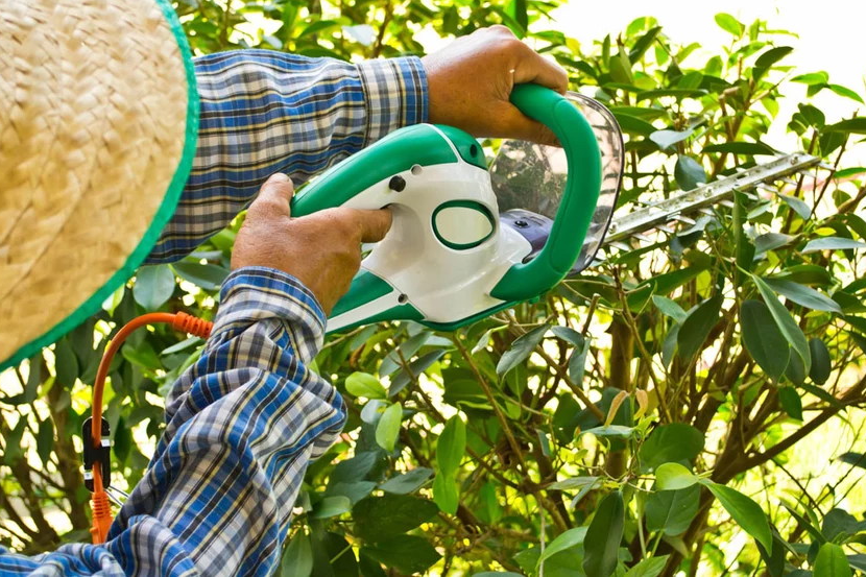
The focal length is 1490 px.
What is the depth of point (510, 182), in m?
1.71
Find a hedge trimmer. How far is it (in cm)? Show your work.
Position in the image: (467, 230)
Edge pixels: (93, 395), (809, 155)
Size in the image = sqrt((809 - 93)**2 + (395 - 155)**2) = 755 px
True size ~ 81.2 cm
Distance from the camera = focal length * true size / size in the image = 1490 * 81.2 / 755 = 160.2 cm
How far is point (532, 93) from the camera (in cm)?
159.6
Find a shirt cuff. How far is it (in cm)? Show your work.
Position in the image: (268, 303)
Edge pixels: (221, 292), (327, 318)
Size in the image = sqrt((327 - 221)**2 + (318 - 292)**2) = 109 px
True size ~ 9.7 cm
Distance from the camera = focal length * true size / size in the image = 1490 * 9.7 / 109 = 132.6 cm
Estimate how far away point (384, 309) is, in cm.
160.7
